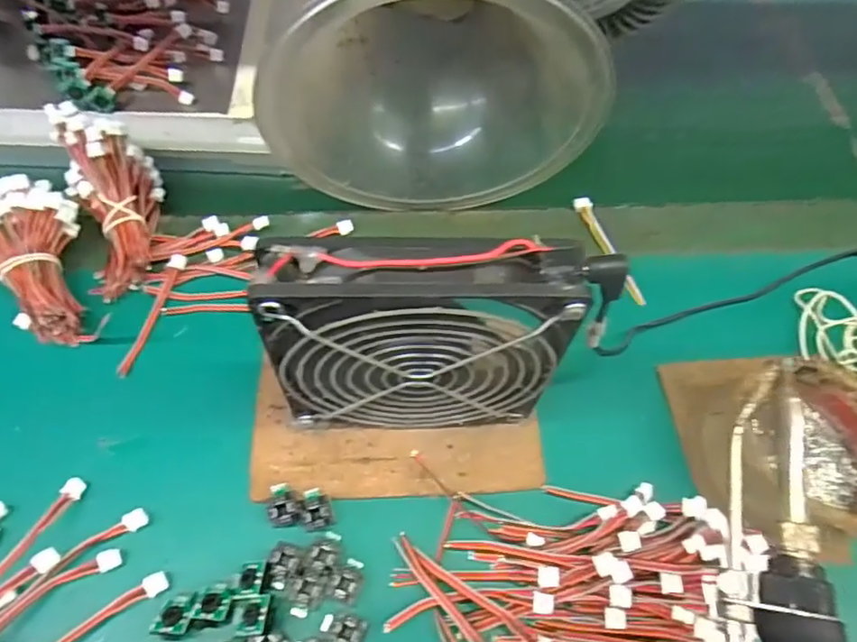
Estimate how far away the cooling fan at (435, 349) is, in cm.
24.3
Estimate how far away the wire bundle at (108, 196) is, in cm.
33.6
